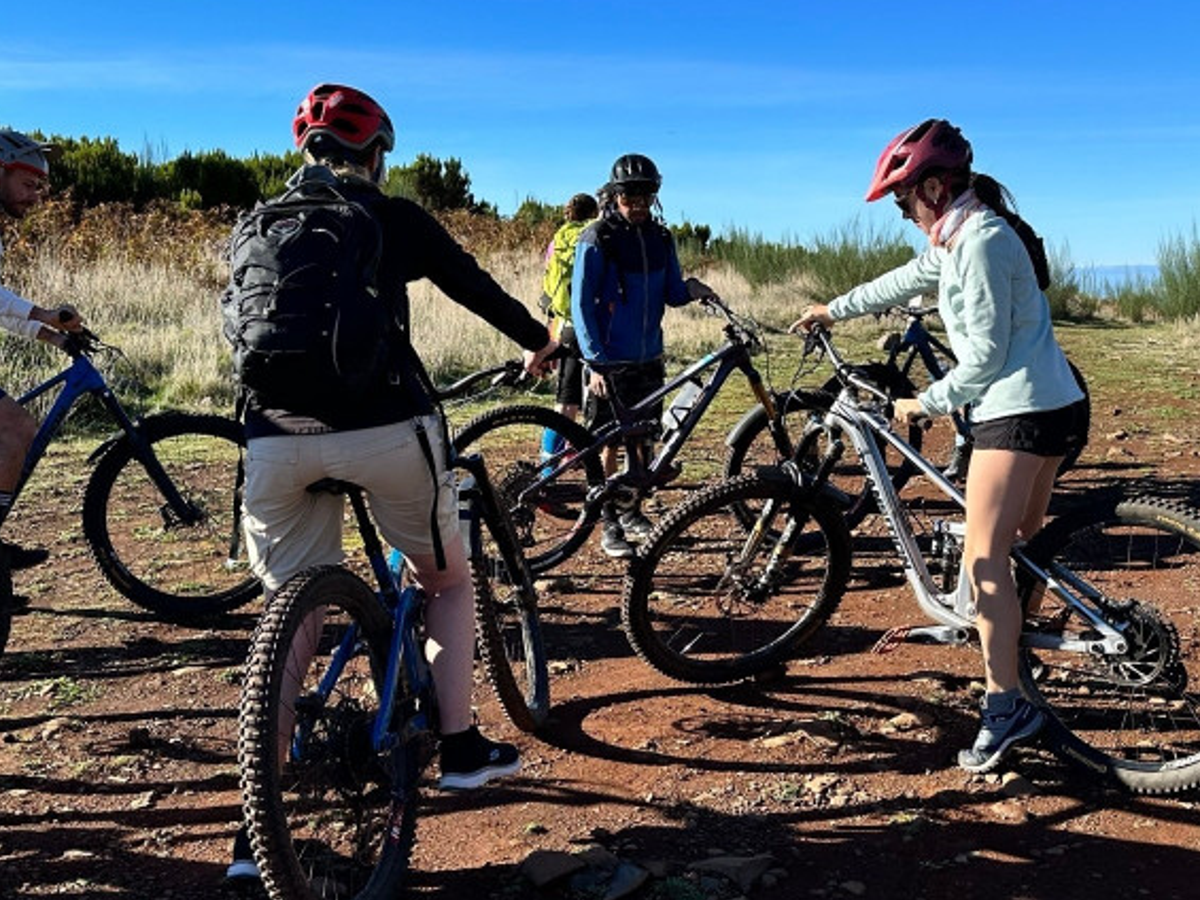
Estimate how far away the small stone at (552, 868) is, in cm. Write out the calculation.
Opposite edges: (524, 878), (581, 855)
Physical span ~ 15.4 cm
Apparent span = sqrt((581 - 524)**2 + (878 - 855)**2) = 61 px
Focal length ~ 1290 px
Distance = focal length * physical span / apparent span = 1290 * 15.4 / 61 = 325.7 cm
